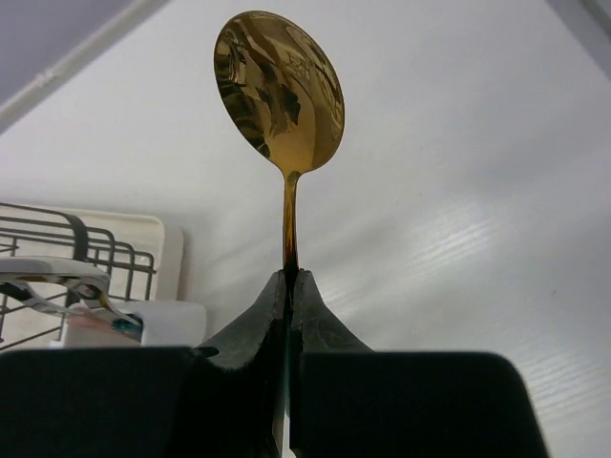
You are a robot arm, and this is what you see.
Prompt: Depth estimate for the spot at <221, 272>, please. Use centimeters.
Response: 35.1 centimeters.

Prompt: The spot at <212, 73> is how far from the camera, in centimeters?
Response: 38.5 centimeters.

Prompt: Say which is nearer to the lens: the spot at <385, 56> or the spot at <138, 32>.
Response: The spot at <385, 56>.

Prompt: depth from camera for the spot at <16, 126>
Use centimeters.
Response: 46.6 centimeters.

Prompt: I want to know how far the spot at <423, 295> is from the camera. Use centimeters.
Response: 29.3 centimeters.

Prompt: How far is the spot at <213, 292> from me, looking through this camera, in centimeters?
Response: 35.0 centimeters.

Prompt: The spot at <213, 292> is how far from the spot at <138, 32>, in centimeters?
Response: 31.0 centimeters.

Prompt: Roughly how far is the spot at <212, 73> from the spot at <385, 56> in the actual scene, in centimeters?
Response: 17.5 centimeters.

